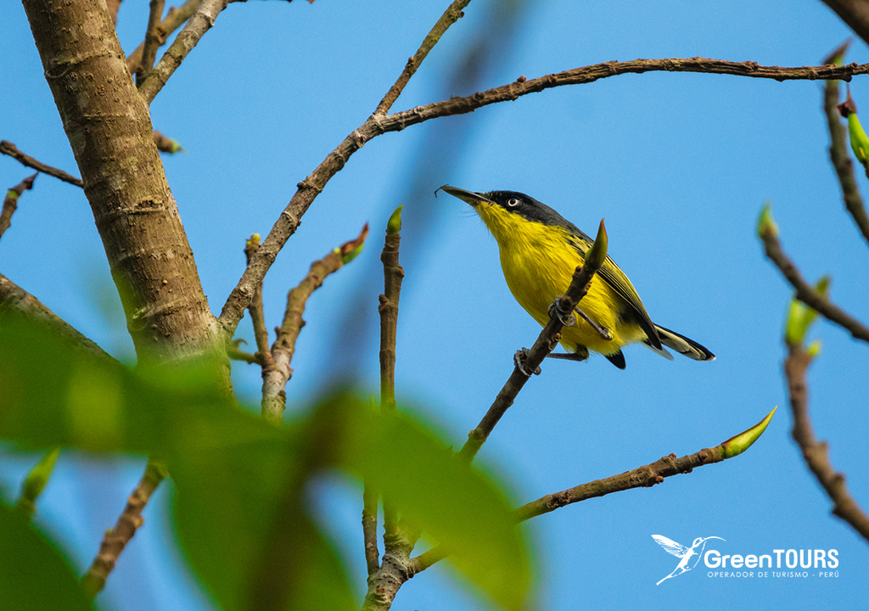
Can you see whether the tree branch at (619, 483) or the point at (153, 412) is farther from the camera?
the tree branch at (619, 483)

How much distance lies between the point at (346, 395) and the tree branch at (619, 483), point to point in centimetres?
13.8 cm

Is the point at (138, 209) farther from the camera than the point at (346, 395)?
yes

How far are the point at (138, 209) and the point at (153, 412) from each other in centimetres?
10.4 cm

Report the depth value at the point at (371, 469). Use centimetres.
18.2 cm

